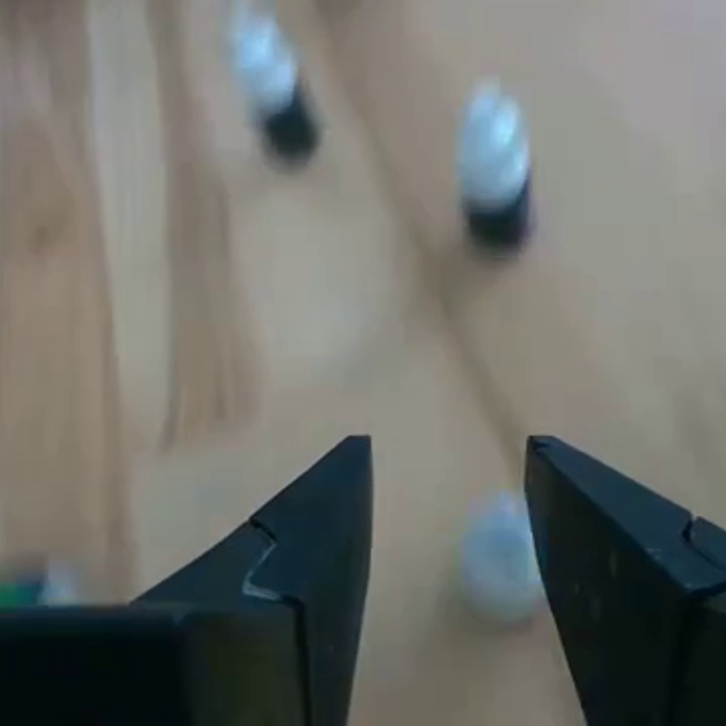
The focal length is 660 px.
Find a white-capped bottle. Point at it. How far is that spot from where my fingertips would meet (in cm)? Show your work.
Where the fingertips would meet: at (462, 474), depth ≈ 10.9 cm
White-capped bottle: at (495, 559), depth ≈ 15.0 cm
Forward = object depth - fingertip depth = 15.0 - 10.9 = 4.1 cm
Right of the fingertips ≈ 1.1 cm
Down from the fingertips ≈ 2.7 cm
Straight-line distance = √(forward² + right² + down²) = √(4.1² + 1.1² + 2.7²) = 5.0 cm
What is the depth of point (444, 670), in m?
0.144
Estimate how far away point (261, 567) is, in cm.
6.3
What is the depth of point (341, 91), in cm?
23.1
